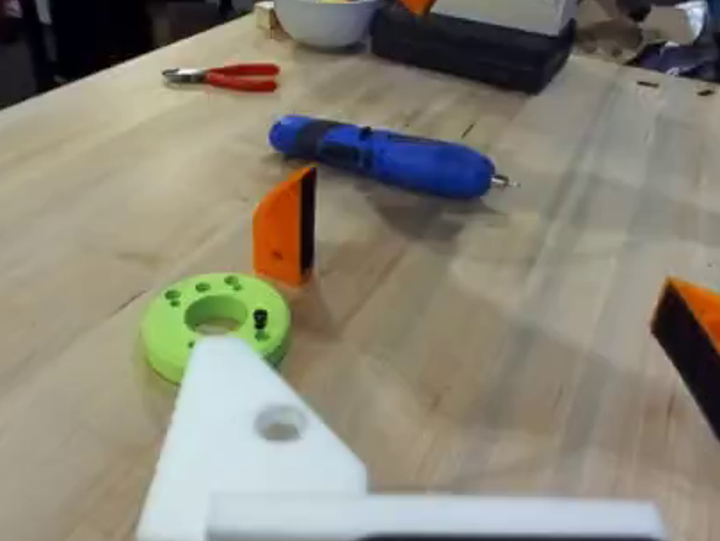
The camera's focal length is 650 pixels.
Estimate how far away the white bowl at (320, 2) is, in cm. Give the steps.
True span ≈ 12.9 cm
Opposite edges: (274, 10), (376, 10)
Span in pixels = 376 - 274 = 102 px
Distance from the camera = focal length · true span / span in pixels = 650 · 12.9 / 102 = 82.2 cm
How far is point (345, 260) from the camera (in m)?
0.483
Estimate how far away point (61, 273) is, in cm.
44.8
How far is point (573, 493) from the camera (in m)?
0.333
